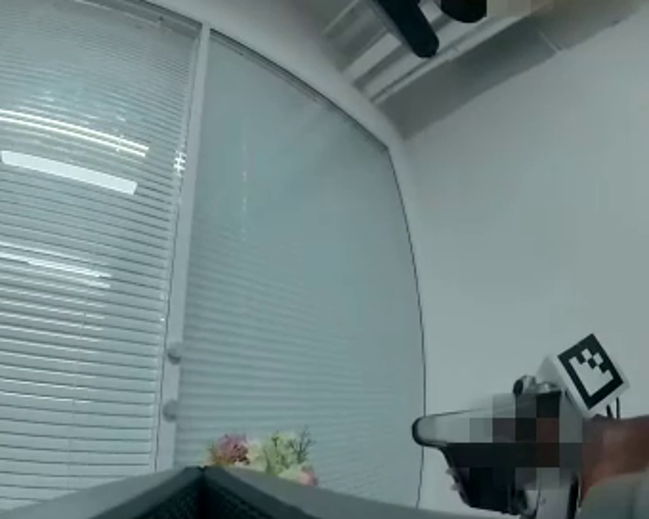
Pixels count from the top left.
Query: What is the depth value of point column 6, row 409?
Result: 21.3 cm
Query: In terms of distance to the camera, which is greater: point column 117, row 249 or point column 333, row 84?
Result: point column 333, row 84
Query: How far away does point column 312, row 103 sit from the point where this was shot?
Result: 127.6 cm
